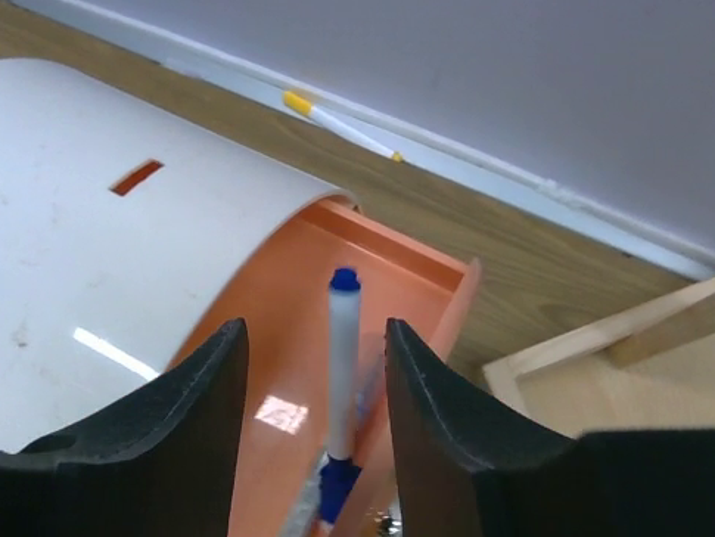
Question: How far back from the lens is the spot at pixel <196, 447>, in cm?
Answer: 9.5

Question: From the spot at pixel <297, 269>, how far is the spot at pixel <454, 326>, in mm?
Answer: 88

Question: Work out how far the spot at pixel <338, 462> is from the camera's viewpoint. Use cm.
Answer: 21.0

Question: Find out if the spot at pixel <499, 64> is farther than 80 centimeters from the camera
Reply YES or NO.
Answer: NO

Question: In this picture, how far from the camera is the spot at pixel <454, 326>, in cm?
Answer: 19.4

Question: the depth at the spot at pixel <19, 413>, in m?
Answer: 0.172

